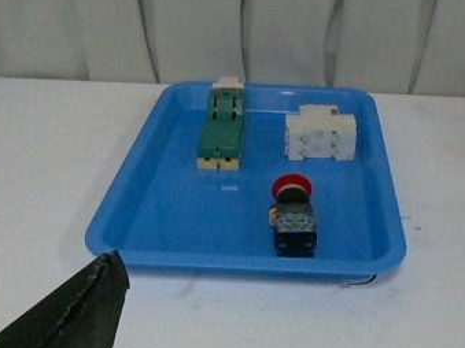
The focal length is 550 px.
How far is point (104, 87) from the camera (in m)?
0.74
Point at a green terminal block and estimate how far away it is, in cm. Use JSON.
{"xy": [221, 139], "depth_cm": 58.5}
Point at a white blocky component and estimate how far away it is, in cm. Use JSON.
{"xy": [321, 132], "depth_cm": 59.2}
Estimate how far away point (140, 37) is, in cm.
69.5
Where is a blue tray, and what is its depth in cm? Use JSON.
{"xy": [174, 217], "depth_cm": 51.6}
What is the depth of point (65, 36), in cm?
71.3
